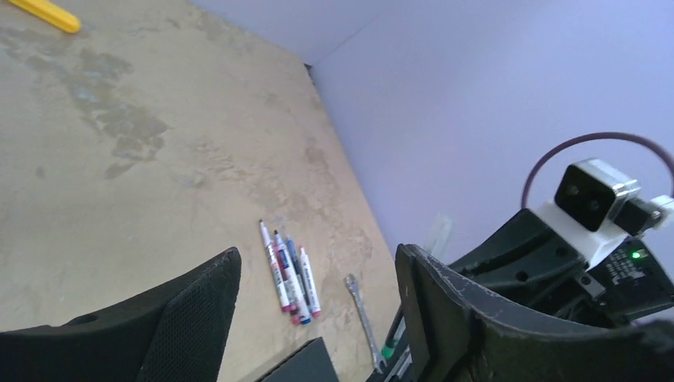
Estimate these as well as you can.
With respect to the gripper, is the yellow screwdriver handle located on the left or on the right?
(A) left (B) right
(A) left
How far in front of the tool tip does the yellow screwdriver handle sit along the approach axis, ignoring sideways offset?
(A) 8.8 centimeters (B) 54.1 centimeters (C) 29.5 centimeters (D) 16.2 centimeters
(C) 29.5 centimeters
